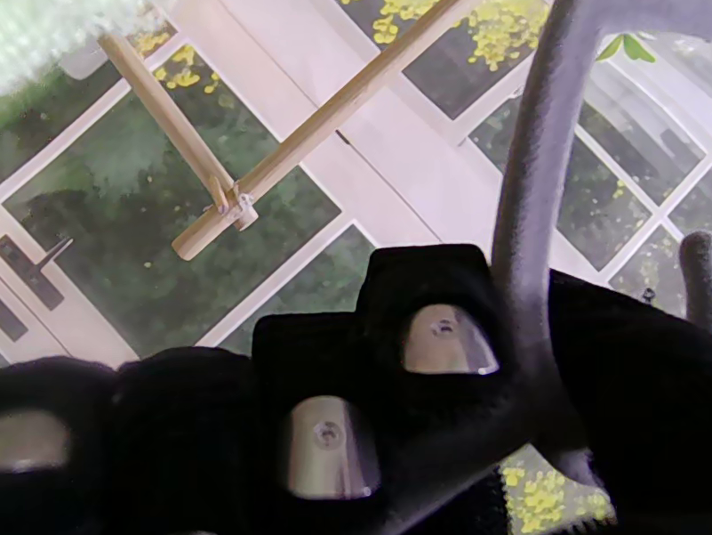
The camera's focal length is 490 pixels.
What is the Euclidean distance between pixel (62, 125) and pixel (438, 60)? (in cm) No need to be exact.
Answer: roughly 34 centimeters
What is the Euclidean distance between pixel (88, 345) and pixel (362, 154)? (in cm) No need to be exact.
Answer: roughly 29 centimeters
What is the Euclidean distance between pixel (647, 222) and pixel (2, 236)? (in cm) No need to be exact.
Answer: roughly 58 centimeters
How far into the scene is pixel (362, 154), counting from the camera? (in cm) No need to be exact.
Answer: roughly 43 centimeters
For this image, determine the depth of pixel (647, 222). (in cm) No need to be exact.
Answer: roughly 48 centimeters
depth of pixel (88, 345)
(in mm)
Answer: roughly 400 millimeters
